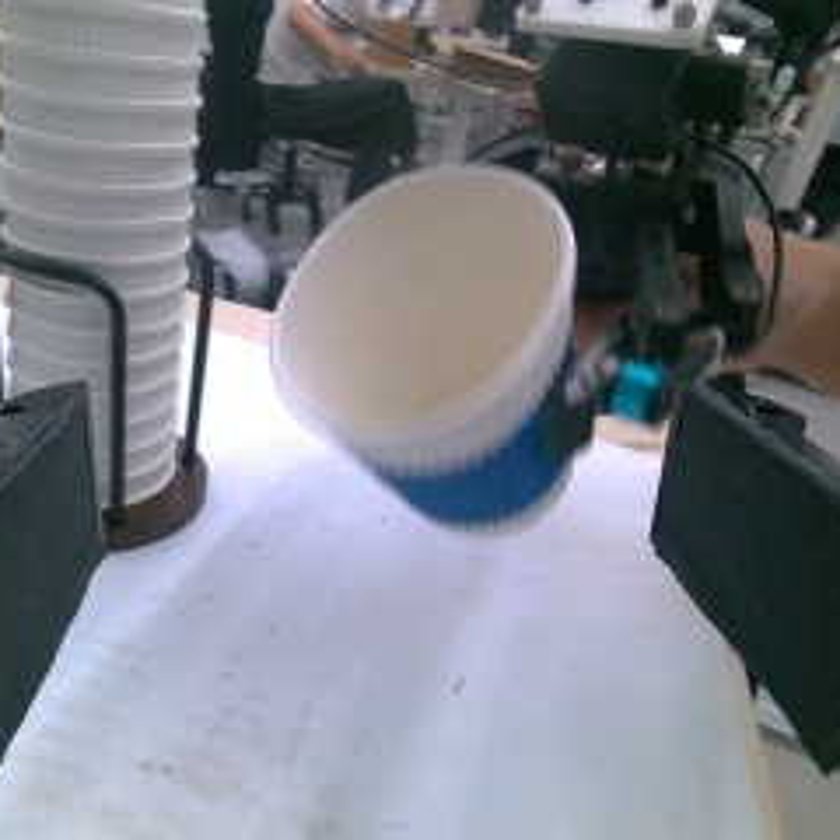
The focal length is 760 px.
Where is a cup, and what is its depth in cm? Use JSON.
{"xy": [428, 302], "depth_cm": 19.9}
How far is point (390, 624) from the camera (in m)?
0.330
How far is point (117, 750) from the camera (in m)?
0.258
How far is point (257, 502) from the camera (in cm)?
39.8
